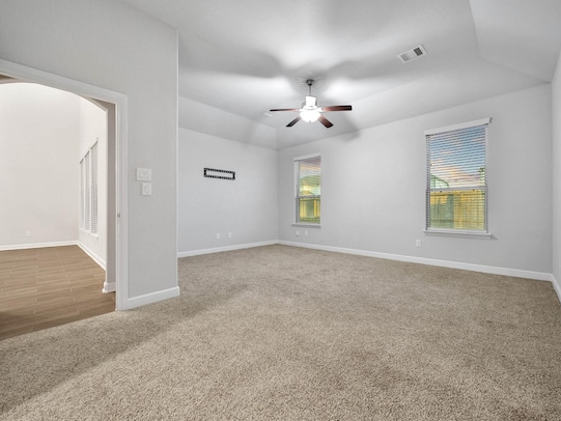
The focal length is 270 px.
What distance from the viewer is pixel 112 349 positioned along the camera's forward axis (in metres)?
1.85

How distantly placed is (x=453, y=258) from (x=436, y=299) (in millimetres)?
1834

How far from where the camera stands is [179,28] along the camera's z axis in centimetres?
289

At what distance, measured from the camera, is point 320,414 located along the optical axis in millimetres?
1213

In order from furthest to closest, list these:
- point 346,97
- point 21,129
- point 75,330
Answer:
point 21,129 → point 346,97 → point 75,330

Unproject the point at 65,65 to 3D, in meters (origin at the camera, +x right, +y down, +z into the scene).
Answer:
(-1.74, -1.17, 2.25)

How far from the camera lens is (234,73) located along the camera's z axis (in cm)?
382

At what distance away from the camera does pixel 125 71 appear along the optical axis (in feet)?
8.39

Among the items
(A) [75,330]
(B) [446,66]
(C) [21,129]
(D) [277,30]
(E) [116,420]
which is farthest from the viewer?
(C) [21,129]

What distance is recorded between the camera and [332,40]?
3.00 meters

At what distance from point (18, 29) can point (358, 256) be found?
5.21 meters

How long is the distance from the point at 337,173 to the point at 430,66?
266cm

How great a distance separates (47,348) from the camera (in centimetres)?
189

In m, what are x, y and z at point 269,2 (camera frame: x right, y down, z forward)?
(-0.10, -1.91, 2.47)

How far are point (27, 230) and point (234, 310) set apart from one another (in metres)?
7.22

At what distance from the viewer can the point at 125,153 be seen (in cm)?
253

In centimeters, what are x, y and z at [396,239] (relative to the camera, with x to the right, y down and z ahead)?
(217, 53, 482)

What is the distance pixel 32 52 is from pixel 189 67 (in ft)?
6.16

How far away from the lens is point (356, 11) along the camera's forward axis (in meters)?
2.55

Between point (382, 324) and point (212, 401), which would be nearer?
point (212, 401)

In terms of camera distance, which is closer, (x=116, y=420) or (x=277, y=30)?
(x=116, y=420)

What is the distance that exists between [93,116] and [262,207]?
3883 mm
